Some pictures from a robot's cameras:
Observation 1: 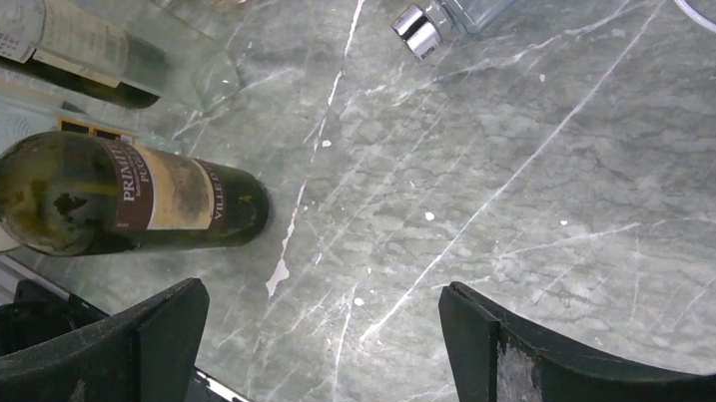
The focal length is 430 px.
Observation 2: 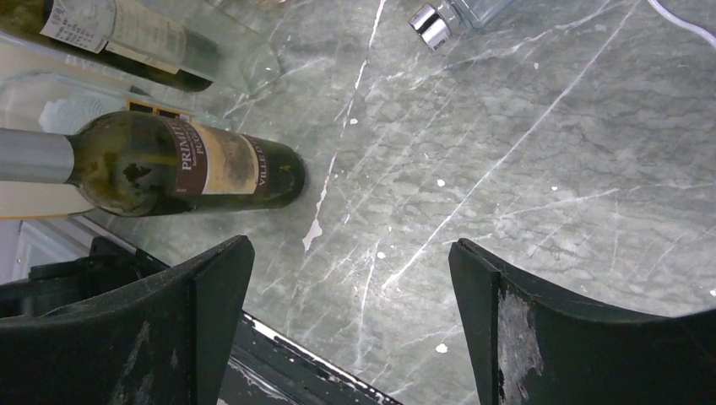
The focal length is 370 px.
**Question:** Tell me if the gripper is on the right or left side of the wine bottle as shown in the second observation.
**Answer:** right

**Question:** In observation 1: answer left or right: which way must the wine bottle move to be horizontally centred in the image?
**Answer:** right

